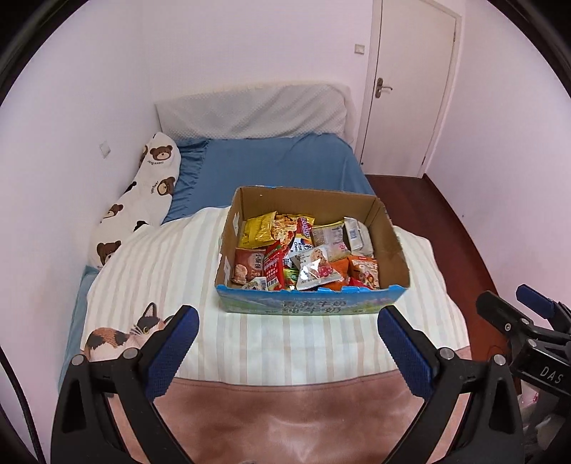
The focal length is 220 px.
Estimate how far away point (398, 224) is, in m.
1.640
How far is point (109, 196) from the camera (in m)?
0.941
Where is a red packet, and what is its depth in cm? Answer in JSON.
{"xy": [274, 266], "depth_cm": 41.8}
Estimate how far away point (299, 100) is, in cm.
137.8
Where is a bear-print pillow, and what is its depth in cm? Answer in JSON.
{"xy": [142, 200], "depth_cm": 103.9}
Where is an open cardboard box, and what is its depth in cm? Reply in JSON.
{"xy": [310, 307], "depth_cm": 37.2}
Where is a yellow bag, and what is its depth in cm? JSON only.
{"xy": [257, 233], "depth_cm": 47.4}
